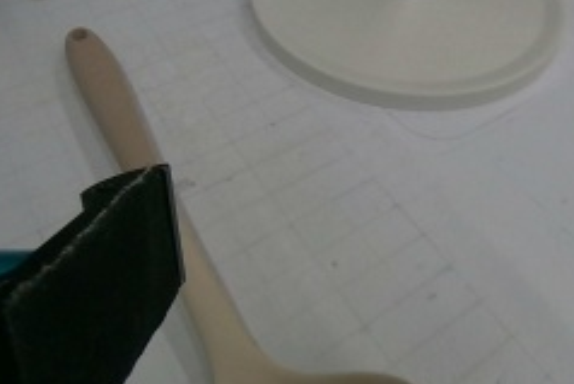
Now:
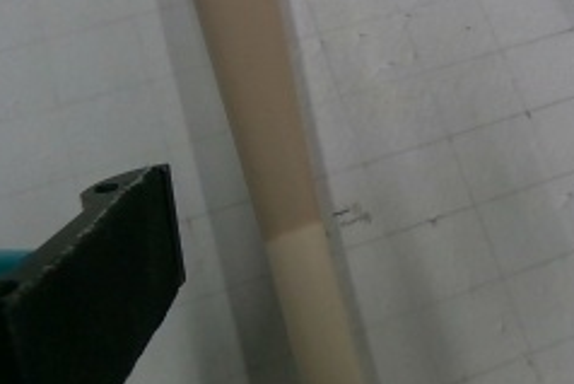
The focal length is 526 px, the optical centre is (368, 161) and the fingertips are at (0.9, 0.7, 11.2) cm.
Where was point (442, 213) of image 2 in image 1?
[233, 174]
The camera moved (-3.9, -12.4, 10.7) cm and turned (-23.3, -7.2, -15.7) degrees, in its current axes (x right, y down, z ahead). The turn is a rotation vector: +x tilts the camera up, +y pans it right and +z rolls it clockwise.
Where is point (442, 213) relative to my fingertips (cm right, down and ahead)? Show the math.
Match in image 1: (233, 174)
Lens distortion: small
Without the rotation = (233, 174) rotated by (23.3, 7.2, 15.7) degrees = (325, -77)
Shift in y = -77 - 213 = -290 px
Pixels from centre = -77 - 161 = -238 px
Depth = (focal length * move down - pixels from centre * move ahead) / shift = (526 * (-12.4) - (-238) * 10.7) / (-290) = (-6522.4 - (-2546.6)) / (-290) = -3975.8 / (-290) = 13.7 cm
Right of the camera = (x - centre x) * depth / focal length = (442 - 368) * 13.7 / 526 = 1.9 cm
Down from the camera = (y - centre y) * depth / focal length = (213 - 161) * 13.7 / 526 = 1.4 cm
From the fingertips = (right, down, depth) - fingertips = (1.9, 1.4, 13.7) - (0.9, 0.7, 11.2) = (1.0, 0.7, 2.5) cm
Between the fingers? no
